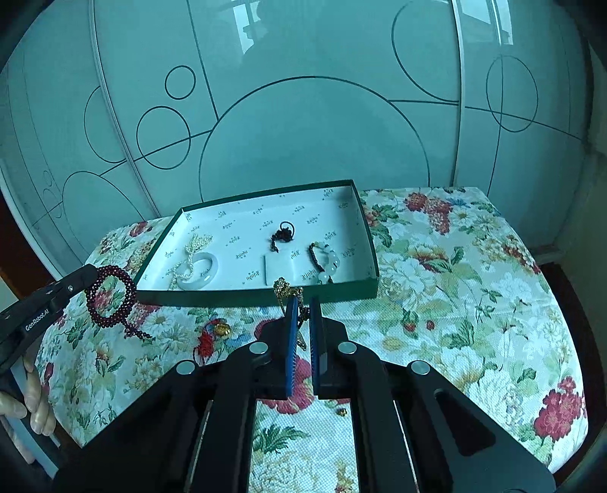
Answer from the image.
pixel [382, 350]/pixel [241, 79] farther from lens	pixel [241, 79]
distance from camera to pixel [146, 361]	212 mm
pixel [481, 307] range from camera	199 mm
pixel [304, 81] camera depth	324 mm
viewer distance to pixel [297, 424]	156 mm
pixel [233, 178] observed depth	458 mm
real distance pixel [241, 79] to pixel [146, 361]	453 mm
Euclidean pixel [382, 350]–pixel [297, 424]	104 mm
